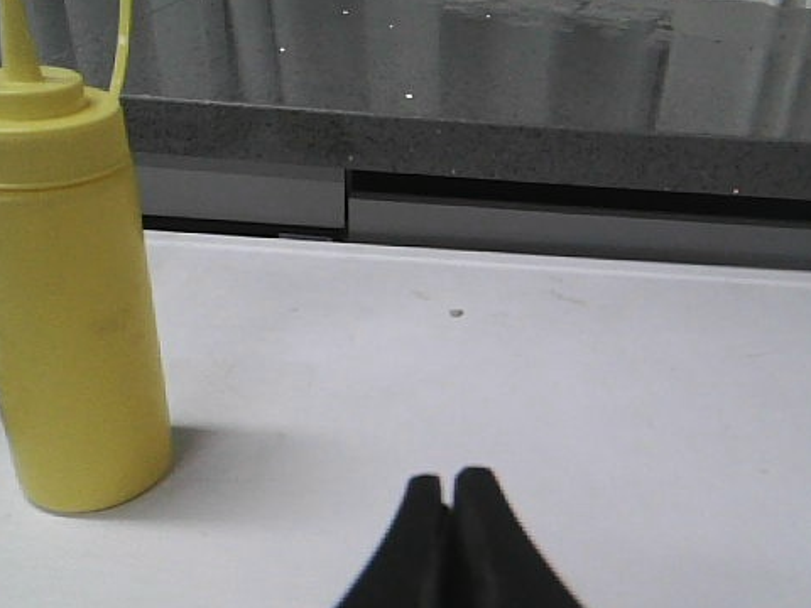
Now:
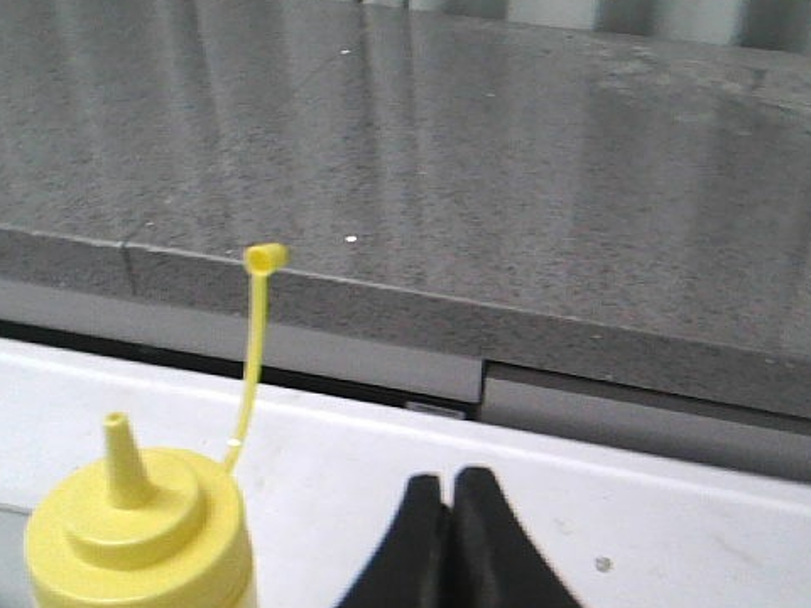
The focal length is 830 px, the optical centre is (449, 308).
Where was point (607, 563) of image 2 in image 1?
[459, 312]
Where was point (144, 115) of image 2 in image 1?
hidden
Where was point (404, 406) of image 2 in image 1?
[277, 236]
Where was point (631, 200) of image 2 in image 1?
[468, 63]
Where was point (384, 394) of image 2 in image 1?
[258, 228]
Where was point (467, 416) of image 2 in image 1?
[335, 239]
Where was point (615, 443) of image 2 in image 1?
[467, 249]
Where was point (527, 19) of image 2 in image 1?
out of view
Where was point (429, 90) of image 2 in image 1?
[287, 9]
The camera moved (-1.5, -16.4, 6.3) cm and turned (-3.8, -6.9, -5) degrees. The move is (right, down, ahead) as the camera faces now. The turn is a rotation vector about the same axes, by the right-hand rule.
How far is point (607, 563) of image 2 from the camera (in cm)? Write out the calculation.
Match in image 1: (459, 312)
Lens distortion: small
Without the rotation = (459, 312) rotated by (3.8, 6.9, 5) degrees = (562, 262)
Disparity in y = 262 − 563 = -301 px
Pixels from centre = 262 − 308 = -46 px
Depth = (focal length × move down − pixels from centre × move ahead) ÷ disparity = (830 × (-16.4) − (-46) × 6.3) ÷ (-301) = (-13612 − (-289.8)) ÷ (-301) = -13322.2 ÷ (-301) = 44.3 cm
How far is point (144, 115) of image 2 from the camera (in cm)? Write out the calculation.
Match in image 1: hidden, so can't triangulate
Depth by eye ≈ 67.4 cm
